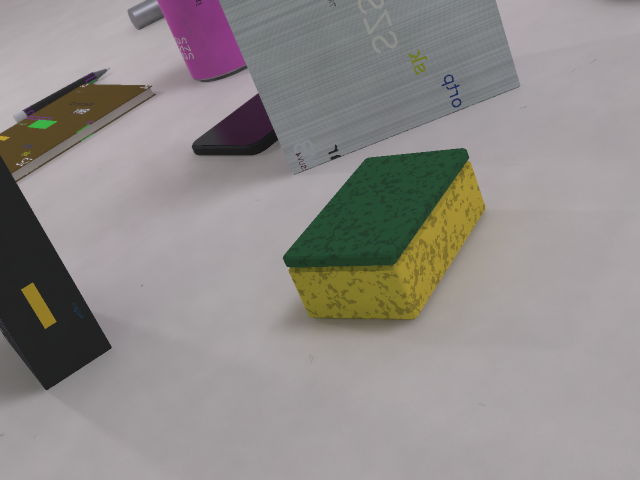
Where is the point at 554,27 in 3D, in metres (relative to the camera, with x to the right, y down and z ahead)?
(0.159, -0.144, 0.648)

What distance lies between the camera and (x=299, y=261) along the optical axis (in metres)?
0.421

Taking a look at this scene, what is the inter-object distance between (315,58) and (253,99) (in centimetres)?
17.1

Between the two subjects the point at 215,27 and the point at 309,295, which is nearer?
the point at 309,295

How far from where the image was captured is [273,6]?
0.547 meters

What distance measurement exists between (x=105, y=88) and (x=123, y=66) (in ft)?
0.331

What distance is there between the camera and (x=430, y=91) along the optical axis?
0.578 m

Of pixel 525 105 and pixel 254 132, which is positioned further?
pixel 254 132

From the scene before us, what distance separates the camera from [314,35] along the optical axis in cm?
55.6

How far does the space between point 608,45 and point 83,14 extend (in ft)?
3.195

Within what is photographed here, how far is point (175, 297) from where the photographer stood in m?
0.511

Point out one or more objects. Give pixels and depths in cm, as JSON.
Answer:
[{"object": "pen", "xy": [58, 95], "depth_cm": 97.8}]

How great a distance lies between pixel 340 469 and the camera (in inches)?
13.66

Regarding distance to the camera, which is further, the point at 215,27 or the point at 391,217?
the point at 215,27

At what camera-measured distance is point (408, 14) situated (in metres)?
0.556

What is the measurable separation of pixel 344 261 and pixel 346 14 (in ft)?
0.660

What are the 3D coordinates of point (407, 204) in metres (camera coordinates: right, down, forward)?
(0.039, -0.016, 0.425)

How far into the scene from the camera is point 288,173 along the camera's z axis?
1.969 ft
